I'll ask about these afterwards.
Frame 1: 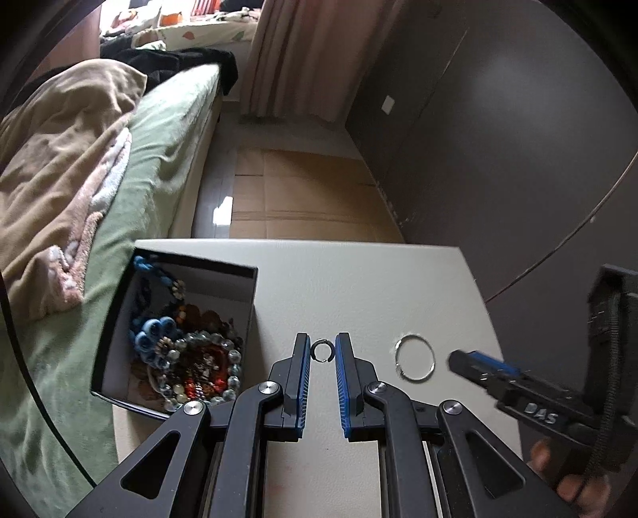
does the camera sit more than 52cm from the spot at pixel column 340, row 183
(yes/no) yes
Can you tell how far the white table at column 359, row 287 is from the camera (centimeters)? around 25.6cm
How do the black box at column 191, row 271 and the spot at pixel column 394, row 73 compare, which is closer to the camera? the black box at column 191, row 271
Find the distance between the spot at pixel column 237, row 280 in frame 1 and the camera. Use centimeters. around 17.7cm
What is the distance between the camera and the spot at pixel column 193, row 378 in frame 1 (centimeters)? around 14.9cm
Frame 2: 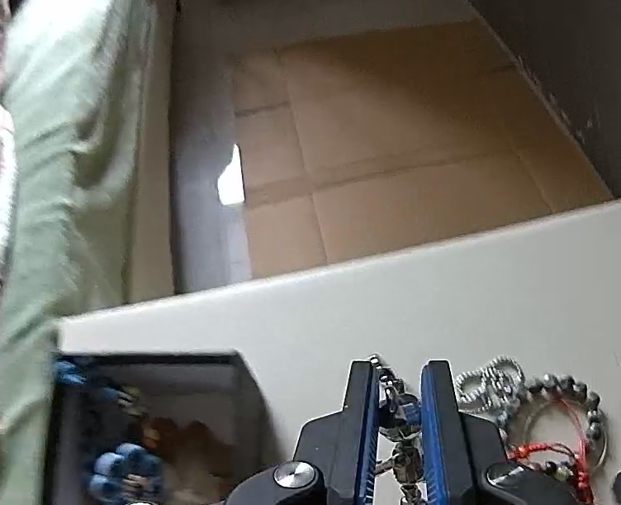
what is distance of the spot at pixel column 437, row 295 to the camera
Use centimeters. around 29.9cm
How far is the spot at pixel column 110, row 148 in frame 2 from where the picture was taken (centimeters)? around 56.1cm
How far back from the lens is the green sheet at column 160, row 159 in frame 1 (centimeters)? around 31.1cm
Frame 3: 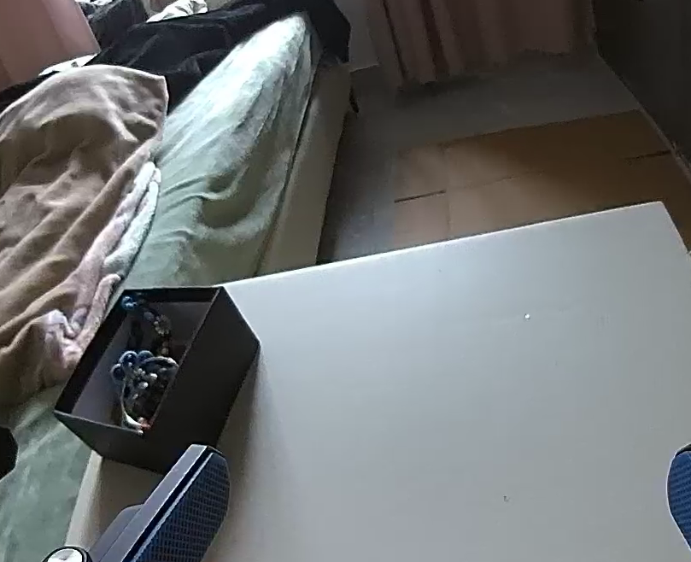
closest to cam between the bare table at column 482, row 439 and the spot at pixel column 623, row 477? the spot at pixel column 623, row 477
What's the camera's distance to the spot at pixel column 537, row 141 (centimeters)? around 121.6cm
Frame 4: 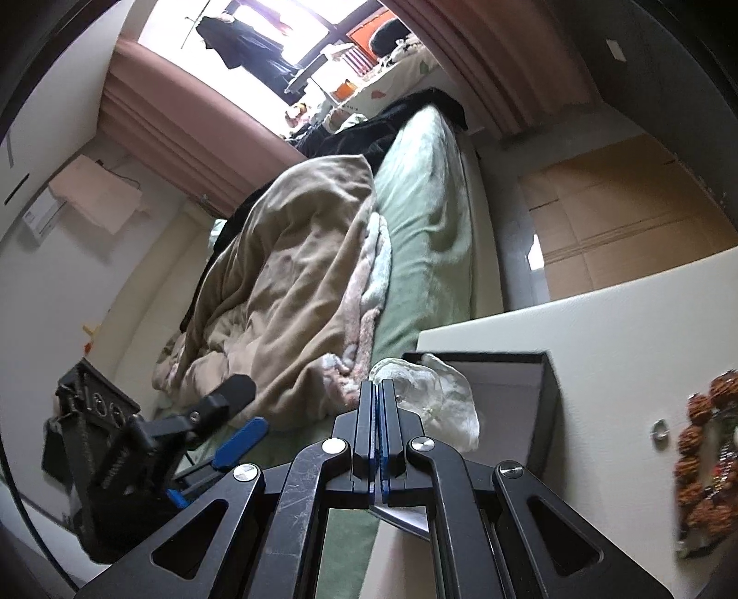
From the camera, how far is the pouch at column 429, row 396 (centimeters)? around 14.4cm
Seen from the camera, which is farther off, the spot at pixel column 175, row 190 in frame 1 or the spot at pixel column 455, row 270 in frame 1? the spot at pixel column 175, row 190 in frame 1
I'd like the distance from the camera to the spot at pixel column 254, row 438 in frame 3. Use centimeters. around 31.7cm
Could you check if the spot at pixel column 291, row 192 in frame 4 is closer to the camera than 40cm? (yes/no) no
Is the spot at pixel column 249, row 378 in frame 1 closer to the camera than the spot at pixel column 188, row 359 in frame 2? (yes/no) yes
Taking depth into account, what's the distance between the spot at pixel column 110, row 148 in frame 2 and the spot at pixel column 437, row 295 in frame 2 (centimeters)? around 43.6cm
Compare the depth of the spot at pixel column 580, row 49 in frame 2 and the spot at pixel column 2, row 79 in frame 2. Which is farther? the spot at pixel column 580, row 49 in frame 2
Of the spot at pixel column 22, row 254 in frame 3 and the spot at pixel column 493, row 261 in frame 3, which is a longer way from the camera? the spot at pixel column 22, row 254 in frame 3
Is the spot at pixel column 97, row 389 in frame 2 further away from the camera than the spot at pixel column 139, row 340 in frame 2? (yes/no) no
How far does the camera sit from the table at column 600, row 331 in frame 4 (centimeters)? around 15.5cm
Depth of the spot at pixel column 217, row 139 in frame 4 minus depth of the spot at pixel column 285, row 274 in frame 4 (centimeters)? around 89.2cm
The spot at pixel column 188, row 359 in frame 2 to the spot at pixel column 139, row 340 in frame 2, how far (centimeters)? around 8.4cm
